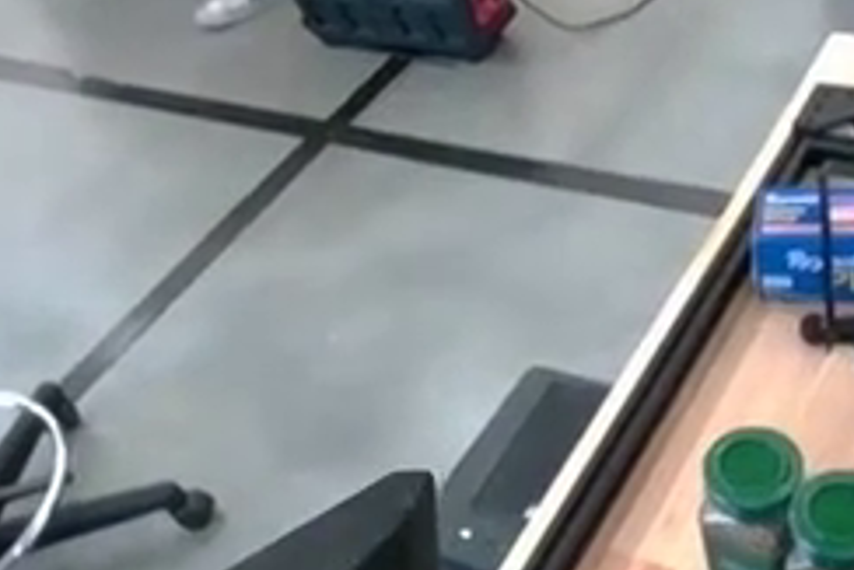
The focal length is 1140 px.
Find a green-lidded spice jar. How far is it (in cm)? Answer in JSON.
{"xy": [750, 466], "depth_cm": 49.7}
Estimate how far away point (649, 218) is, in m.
2.130
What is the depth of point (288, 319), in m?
2.102
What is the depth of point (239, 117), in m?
2.660
